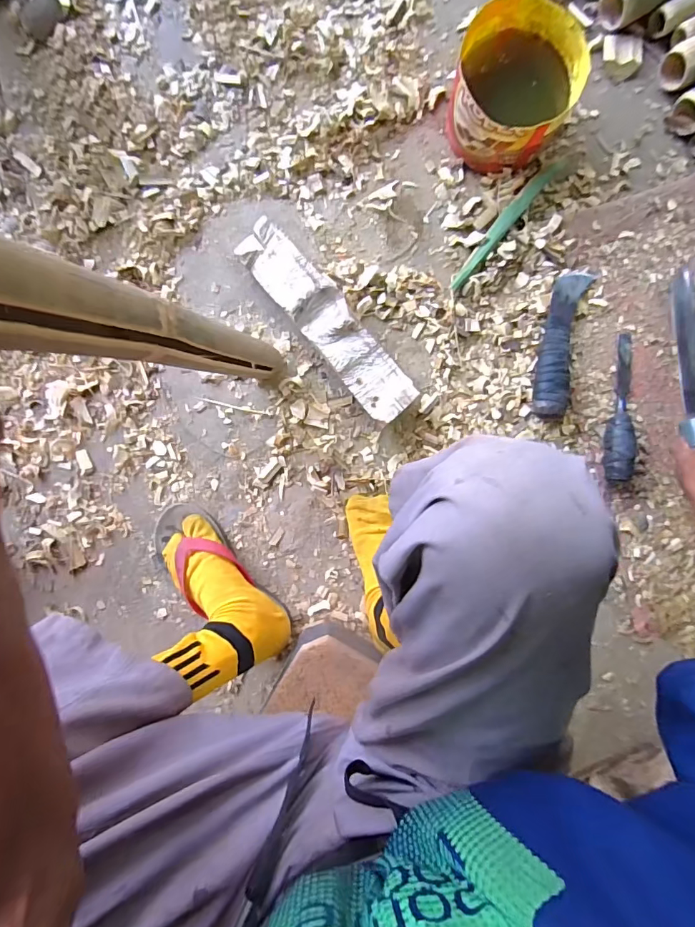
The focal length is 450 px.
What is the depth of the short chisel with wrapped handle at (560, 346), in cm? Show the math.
Edge pixels: (576, 271), (544, 419)
Physical span ≈ 19.9 cm
Span in pixels = √((576 - 544)² + (419 - 271)²) = 151 px
Depth = focal length · physical span / span in pixels = 450 · 19.9 / 151 = 59.3 cm
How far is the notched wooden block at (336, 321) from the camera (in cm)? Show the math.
Edge pixels: (252, 231), (404, 410)
Physical span ≈ 31.1 cm
Span in pixels = √((404 - 252)² + (410 - 231)²) = 235 px
Depth = focal length · physical span / span in pixels = 450 · 31.1 / 235 = 59.6 cm
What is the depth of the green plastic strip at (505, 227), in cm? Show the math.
Edge pixels: (570, 159), (450, 288)
Physical span ≈ 23.5 cm
Span in pixels = √((570 - 450)² + (288 - 159)²) = 176 px
Depth = focal length · physical span / span in pixels = 450 · 23.5 / 176 = 60.1 cm
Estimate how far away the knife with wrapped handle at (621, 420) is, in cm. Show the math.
Edge pixels: (629, 333), (617, 485)
Physical span ≈ 20.6 cm
Span in pixels = √((629 - 617)² + (485 - 333)²) = 152 px
Depth = focal length · physical span / span in pixels = 450 · 20.6 / 152 = 61.0 cm
